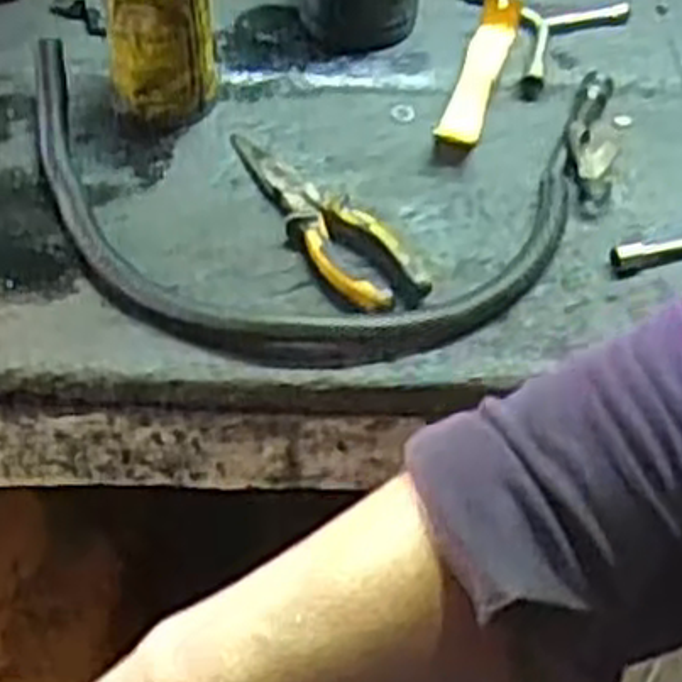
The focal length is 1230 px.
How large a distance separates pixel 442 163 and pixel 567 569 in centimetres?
52.7

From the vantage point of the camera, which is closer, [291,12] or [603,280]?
[603,280]

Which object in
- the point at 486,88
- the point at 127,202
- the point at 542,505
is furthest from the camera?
the point at 486,88

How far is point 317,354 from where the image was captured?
0.729m

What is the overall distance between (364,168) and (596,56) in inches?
8.94

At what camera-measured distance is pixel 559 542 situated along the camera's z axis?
1.248ft

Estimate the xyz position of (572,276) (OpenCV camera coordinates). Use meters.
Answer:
(0.149, -0.042, 0.790)

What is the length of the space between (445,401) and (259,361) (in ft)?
0.375

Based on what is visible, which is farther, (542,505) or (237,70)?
(237,70)

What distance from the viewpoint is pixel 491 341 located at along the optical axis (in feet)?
2.470

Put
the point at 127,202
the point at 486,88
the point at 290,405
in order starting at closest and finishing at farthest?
1. the point at 290,405
2. the point at 127,202
3. the point at 486,88

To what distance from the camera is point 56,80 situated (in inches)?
33.04

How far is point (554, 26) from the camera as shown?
3.191ft

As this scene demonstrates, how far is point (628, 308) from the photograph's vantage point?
771mm

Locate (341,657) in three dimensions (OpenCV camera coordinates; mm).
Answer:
(0, 96, 376)

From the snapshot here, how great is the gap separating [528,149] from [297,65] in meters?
0.188

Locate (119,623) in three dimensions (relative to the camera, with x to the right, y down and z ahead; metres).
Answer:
(-0.180, 0.229, 1.000)

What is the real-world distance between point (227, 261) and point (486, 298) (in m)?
0.169

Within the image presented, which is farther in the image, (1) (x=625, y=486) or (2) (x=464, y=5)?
(2) (x=464, y=5)

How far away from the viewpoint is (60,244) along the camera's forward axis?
2.630ft

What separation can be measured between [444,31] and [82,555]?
19.81 inches

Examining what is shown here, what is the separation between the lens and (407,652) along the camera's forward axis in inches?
15.13

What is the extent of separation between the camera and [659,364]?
1.315 ft
